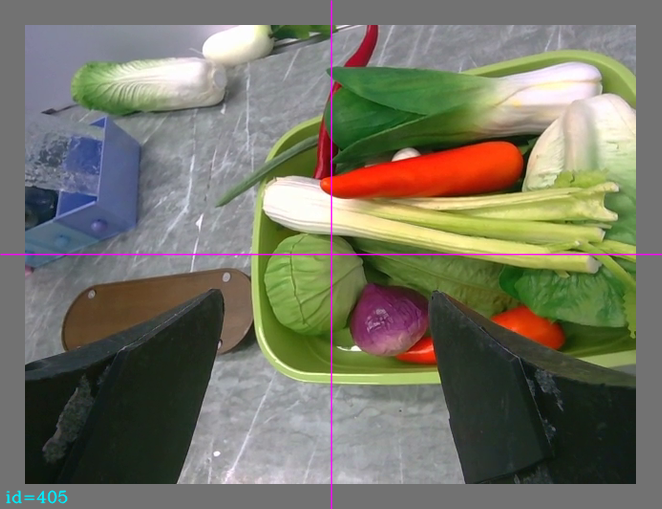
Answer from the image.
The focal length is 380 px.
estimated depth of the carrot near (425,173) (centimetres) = 31
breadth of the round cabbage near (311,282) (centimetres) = 9
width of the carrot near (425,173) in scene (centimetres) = 3
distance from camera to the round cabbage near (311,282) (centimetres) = 32
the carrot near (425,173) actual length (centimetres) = 17
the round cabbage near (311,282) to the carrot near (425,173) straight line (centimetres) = 13
